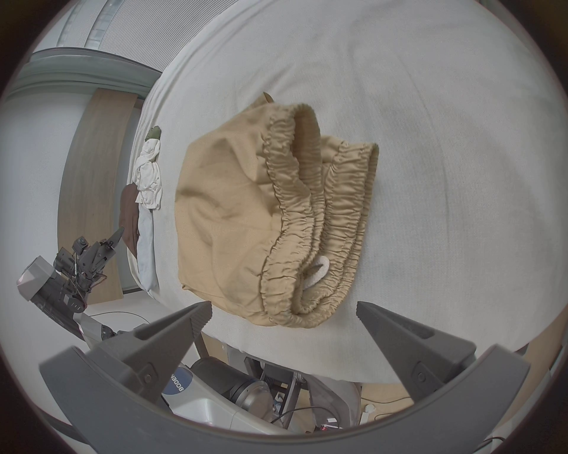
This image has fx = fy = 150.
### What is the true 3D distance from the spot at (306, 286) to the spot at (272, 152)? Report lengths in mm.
Approx. 96 millimeters

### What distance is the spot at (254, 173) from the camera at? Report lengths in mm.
Approx. 124 millimeters

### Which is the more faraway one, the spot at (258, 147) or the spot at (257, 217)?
The spot at (257, 217)

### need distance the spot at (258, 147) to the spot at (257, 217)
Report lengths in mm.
Approx. 65 millimeters

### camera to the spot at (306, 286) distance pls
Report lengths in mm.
Approx. 103 millimeters

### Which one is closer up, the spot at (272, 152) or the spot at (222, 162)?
The spot at (272, 152)

